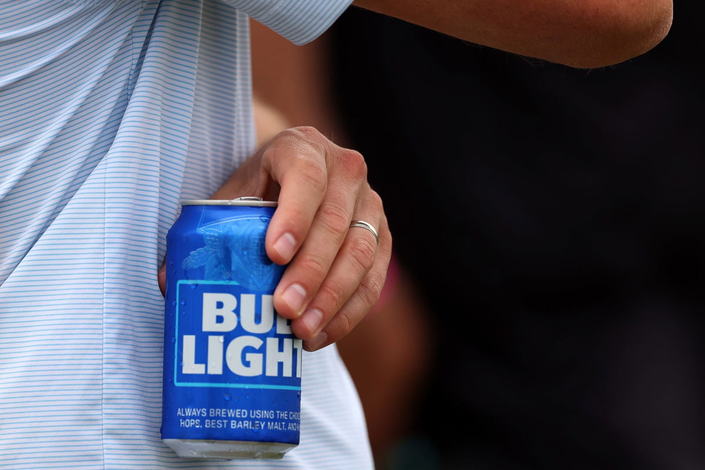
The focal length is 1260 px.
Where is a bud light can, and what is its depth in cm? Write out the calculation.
Location: (227, 337)
Endpoints: (216, 202), (235, 458)
Span in the image = sqrt((235 - 216)^2 + (458 - 202)^2) = 257 px
Physical span ≈ 12.2 cm
Distance = focal length * physical span / span in the image = 1260 * 12.2 / 257 = 59.8 cm
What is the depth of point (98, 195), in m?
0.630
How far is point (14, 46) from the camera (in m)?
0.614
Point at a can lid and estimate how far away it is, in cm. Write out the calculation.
Location: (232, 202)
Endpoints: (181, 202), (275, 202)
Span in the image = 275 - 181 = 94 px
Physical span ≈ 4.6 cm
Distance = focal length * physical span / span in the image = 1260 * 4.6 / 94 = 61.7 cm
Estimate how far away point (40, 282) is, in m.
0.622
